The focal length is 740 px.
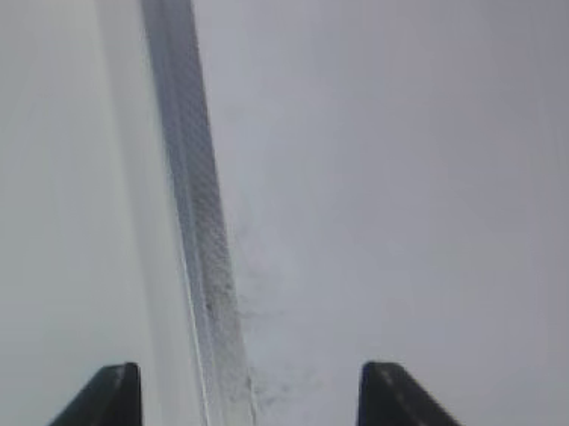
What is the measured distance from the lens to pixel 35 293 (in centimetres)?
26.9

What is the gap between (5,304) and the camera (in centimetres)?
26.8

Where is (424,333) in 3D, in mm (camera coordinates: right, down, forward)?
(52, 45, 282)

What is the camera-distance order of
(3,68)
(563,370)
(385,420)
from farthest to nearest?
1. (563,370)
2. (3,68)
3. (385,420)

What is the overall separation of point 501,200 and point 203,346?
12.2 centimetres

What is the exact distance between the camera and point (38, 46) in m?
0.259

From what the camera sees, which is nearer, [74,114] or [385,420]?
[385,420]

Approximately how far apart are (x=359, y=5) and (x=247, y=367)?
0.449ft

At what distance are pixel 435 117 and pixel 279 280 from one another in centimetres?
8.1

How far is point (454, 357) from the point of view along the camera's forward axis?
0.285 meters

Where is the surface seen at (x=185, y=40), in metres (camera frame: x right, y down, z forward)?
(-0.035, -0.061, 0.259)

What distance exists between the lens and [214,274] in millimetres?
270

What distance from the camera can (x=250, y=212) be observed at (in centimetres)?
26.9

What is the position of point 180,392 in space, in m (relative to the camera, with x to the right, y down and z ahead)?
(-0.039, 0.068, 0.280)

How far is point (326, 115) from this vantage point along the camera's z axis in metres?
0.268

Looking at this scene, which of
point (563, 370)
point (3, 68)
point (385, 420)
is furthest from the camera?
point (563, 370)

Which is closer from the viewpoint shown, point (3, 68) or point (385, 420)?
point (385, 420)

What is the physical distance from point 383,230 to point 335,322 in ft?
0.127

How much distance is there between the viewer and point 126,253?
0.271 meters

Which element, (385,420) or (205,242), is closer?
(385,420)

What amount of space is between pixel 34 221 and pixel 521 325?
0.606 feet

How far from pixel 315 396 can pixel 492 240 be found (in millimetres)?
87

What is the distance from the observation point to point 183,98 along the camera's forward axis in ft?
0.860
